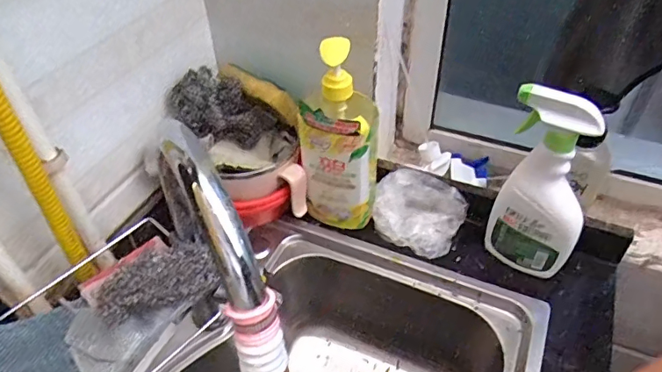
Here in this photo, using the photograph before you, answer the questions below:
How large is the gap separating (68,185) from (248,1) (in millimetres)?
309

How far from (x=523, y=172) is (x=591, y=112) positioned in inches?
3.90

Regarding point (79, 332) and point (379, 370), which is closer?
point (79, 332)

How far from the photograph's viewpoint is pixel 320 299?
28.59 inches

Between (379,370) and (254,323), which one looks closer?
(254,323)

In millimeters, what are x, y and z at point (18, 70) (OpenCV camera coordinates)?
(-282, -104, 443)

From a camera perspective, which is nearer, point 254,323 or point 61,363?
point 254,323

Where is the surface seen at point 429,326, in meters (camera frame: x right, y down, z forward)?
(0.134, 0.192, 0.667)

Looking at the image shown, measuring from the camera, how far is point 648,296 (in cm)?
62.0

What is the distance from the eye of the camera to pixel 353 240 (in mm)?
672

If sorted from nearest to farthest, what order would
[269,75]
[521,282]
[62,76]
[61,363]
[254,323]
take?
[254,323] → [61,363] → [62,76] → [521,282] → [269,75]

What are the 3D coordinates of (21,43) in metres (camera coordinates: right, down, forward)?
(-0.282, -0.130, 0.446)

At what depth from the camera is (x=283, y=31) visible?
24.97 inches

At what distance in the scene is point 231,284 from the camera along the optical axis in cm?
28.5

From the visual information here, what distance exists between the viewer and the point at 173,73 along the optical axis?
65.3 cm

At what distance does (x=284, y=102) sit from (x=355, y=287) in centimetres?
27.5

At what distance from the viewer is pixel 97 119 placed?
559mm

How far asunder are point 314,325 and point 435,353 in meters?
0.183

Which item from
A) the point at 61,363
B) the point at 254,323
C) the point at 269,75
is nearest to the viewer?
the point at 254,323

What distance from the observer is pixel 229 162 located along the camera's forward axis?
0.640m

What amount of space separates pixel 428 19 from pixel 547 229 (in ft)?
1.087

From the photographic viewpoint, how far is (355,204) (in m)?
0.653

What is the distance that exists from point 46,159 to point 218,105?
0.759ft
